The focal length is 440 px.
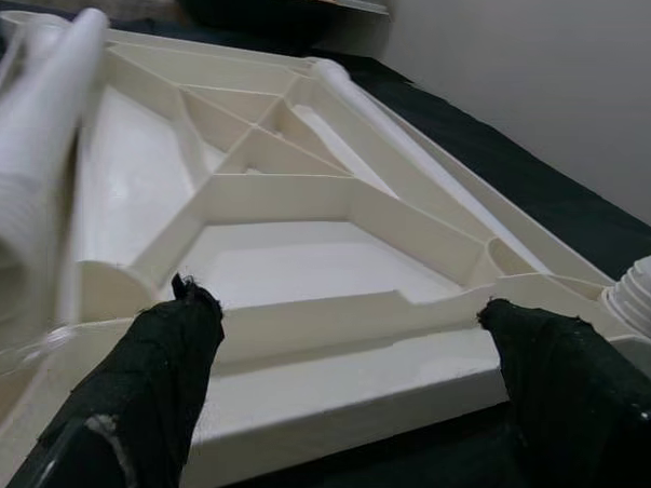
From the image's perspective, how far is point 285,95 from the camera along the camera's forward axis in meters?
0.439

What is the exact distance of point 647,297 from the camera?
0.202m

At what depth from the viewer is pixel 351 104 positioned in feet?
1.341

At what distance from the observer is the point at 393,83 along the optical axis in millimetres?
685

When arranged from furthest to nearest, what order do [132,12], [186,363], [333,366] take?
[132,12] → [333,366] → [186,363]

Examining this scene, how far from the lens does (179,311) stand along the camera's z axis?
3.38 inches

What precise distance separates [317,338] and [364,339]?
0.022 m

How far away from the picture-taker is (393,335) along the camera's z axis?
195 mm

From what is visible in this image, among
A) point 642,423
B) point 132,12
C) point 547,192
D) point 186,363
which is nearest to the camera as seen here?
point 642,423

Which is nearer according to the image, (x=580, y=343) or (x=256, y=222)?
(x=580, y=343)

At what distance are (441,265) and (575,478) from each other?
19.6 cm

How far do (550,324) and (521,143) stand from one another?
2.043ft

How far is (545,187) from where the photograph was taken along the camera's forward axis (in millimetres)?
464

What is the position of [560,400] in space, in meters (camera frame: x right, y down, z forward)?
(0.041, 0.027, 0.076)

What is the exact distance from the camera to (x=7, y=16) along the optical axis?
0.363m

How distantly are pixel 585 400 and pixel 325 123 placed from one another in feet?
1.284

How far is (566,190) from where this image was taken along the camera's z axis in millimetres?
470

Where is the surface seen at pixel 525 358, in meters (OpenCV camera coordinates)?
(0.040, 0.023, 0.088)

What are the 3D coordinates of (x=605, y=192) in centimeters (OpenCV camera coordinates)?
(35.0, -6.4, 54.5)

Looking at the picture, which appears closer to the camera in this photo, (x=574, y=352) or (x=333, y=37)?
(x=574, y=352)

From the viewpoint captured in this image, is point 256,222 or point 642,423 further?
point 256,222

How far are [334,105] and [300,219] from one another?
194 mm
